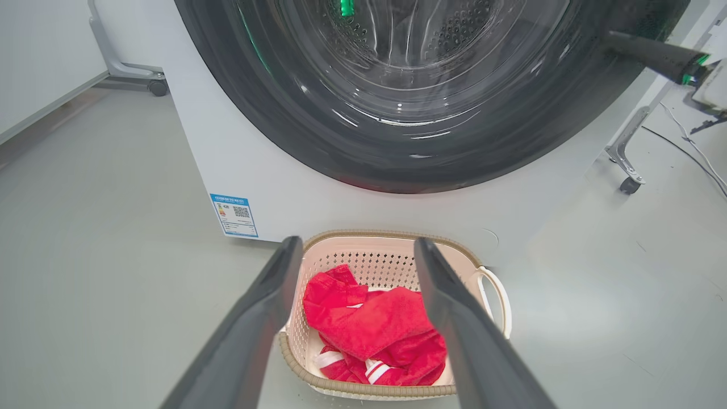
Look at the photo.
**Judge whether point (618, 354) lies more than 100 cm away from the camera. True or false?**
False.

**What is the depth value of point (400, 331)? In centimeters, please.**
Close to 35.5 cm.

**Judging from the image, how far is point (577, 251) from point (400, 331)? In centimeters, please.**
It comes to 54.6 cm.

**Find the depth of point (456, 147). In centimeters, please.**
Looks like 33.6 cm.

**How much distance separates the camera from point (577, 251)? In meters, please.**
About 0.646 m from the camera.

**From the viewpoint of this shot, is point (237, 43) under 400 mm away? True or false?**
True.

